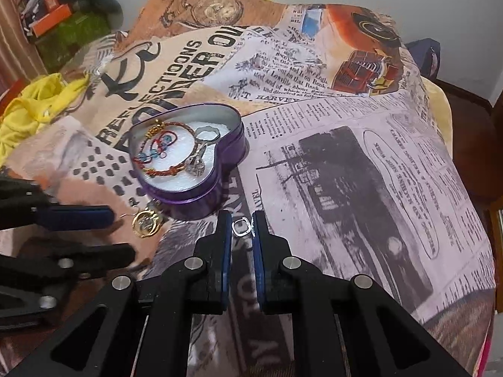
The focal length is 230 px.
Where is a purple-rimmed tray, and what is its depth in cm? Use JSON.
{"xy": [193, 203], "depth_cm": 15.2}
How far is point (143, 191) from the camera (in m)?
0.18
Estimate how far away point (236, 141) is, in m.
0.18
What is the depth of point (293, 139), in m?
0.20
